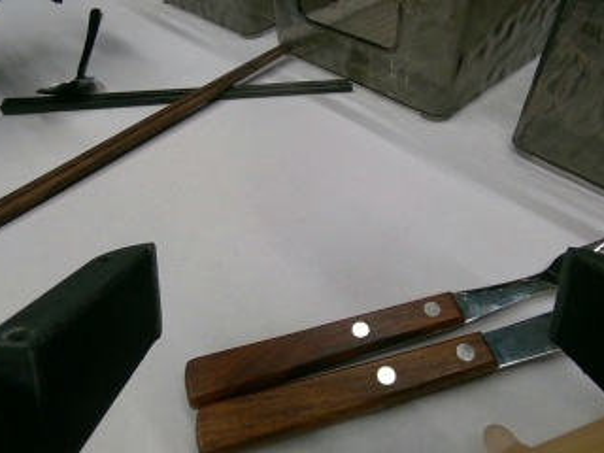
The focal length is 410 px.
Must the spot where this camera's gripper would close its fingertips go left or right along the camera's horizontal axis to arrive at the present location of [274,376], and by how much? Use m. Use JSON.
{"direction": "left", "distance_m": 0.021}

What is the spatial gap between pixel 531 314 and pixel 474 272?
0.025 m

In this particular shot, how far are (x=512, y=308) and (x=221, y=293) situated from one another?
11.2 centimetres

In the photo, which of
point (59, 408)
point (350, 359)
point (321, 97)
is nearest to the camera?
point (59, 408)

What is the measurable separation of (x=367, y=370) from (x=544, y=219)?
0.108 m

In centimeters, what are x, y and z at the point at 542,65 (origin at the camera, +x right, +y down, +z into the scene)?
(10.5, -7.1, 17.5)

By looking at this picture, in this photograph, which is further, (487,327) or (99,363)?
(487,327)

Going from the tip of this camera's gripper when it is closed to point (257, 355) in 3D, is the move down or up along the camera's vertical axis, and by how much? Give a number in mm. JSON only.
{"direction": "down", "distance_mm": 37}

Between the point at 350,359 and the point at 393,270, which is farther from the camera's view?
the point at 393,270

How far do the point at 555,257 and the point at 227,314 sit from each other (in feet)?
0.437

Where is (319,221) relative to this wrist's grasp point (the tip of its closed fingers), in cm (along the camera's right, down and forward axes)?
(-0.3, -0.9, 7.7)

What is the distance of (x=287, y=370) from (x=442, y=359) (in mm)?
50

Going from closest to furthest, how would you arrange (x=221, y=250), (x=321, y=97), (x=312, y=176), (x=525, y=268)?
(x=525, y=268), (x=221, y=250), (x=312, y=176), (x=321, y=97)

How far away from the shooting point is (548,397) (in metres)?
0.128

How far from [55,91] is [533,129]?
30.3 cm

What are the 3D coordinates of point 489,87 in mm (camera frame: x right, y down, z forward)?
(113, -84, 244)

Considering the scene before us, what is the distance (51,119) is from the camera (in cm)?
27.5

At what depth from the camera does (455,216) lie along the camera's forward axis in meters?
0.182

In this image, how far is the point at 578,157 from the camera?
18.3 cm

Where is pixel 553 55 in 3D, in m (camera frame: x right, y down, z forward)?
(0.107, -0.072, 0.170)

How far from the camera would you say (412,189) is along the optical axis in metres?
0.196

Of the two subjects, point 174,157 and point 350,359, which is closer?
point 350,359

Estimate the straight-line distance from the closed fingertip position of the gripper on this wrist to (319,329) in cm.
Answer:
4.2

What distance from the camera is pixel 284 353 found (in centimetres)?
13.7

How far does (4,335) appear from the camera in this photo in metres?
0.057

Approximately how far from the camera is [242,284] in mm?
170

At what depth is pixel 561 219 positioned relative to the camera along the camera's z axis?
0.174 meters
